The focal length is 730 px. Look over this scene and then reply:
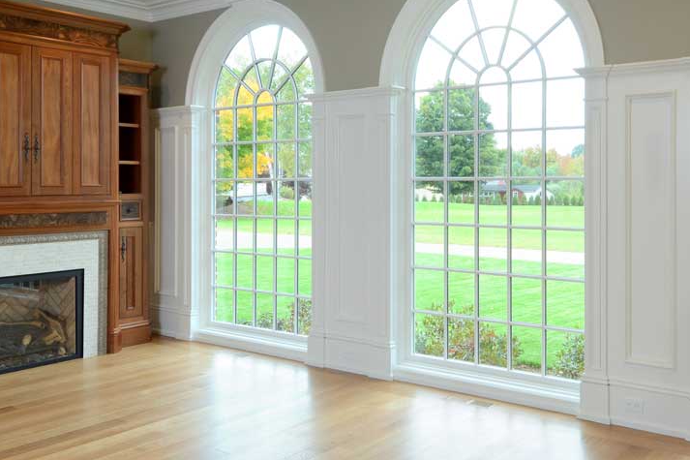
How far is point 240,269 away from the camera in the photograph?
651 cm

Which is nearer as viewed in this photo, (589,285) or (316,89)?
(589,285)

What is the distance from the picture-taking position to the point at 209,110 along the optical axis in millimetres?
6587

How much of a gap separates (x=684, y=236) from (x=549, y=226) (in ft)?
3.01

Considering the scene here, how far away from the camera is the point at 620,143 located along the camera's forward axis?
12.8 feet

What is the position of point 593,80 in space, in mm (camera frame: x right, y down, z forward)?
(1429, -857, 4011)

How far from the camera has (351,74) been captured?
5320 millimetres

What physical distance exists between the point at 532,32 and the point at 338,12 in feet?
5.26

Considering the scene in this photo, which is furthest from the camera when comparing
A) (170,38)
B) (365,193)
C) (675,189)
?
(170,38)

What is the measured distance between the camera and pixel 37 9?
5714mm

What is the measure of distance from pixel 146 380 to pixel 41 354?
109cm

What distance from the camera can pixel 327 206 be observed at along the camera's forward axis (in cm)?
546

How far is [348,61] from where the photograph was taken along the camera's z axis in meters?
5.34

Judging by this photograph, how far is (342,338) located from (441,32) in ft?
7.54

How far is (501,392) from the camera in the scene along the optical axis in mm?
4560

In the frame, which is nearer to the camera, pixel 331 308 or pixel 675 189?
pixel 675 189

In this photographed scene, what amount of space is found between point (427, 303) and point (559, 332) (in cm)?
102

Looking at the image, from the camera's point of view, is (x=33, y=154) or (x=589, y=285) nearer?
(x=589, y=285)

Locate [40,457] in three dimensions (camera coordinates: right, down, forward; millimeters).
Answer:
(-1480, 1118, 3998)

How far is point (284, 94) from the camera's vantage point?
6001 mm

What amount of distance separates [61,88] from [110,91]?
1.32 ft

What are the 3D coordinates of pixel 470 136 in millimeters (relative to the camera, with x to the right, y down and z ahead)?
(844, -628, 4796)

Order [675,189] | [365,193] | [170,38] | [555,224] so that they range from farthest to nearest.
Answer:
1. [170,38]
2. [365,193]
3. [555,224]
4. [675,189]
